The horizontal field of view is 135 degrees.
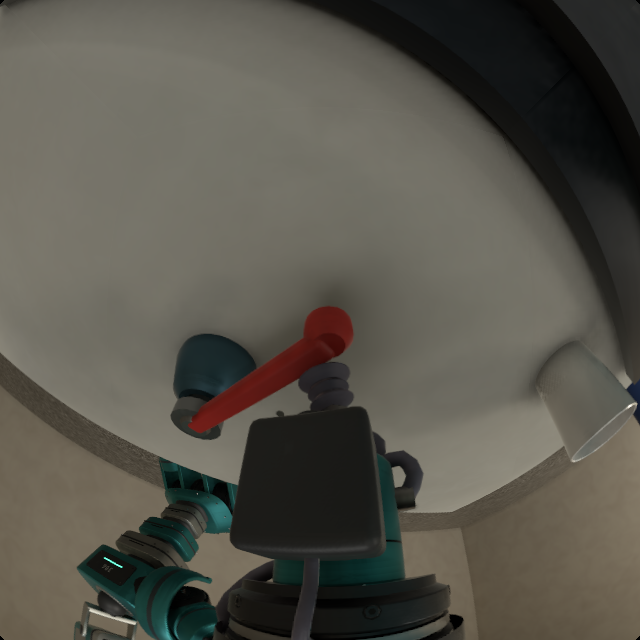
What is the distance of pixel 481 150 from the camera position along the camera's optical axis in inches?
4.37

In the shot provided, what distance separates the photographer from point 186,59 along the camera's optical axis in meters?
0.08

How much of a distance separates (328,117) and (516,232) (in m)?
0.13

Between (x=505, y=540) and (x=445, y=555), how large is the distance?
4.270 feet

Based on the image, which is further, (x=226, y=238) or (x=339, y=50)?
(x=226, y=238)

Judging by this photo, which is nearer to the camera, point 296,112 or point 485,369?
point 296,112

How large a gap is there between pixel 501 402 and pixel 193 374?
11.40 inches

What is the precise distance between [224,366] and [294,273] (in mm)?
77

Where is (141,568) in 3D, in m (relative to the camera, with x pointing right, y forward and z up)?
(-0.359, 0.292, -0.500)

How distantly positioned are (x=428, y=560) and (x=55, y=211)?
20.283 ft

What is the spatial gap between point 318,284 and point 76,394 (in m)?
0.35

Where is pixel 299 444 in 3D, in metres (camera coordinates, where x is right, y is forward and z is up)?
(-0.005, 0.058, -0.029)

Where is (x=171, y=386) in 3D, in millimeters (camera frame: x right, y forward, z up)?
(-137, 220, -62)

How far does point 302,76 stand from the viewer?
0.10m

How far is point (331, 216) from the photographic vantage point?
0.14 m

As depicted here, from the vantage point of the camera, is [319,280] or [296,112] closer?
[296,112]

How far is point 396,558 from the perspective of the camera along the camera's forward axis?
52mm

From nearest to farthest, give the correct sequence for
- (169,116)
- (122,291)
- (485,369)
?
(169,116), (122,291), (485,369)

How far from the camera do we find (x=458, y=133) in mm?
107

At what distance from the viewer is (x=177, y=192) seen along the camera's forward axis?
0.13 meters

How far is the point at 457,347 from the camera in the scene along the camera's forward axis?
7.47 inches

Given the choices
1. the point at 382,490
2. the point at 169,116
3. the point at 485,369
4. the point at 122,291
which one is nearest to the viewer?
the point at 382,490

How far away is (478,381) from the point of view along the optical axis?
0.21m
